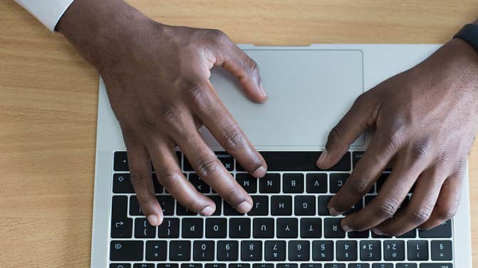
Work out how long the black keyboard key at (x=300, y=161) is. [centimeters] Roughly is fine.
9 centimeters.
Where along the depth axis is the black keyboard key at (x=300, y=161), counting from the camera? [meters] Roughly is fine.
0.62 meters.
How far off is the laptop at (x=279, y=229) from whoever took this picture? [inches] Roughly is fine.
24 inches.
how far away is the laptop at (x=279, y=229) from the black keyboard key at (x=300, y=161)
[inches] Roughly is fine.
2 inches.
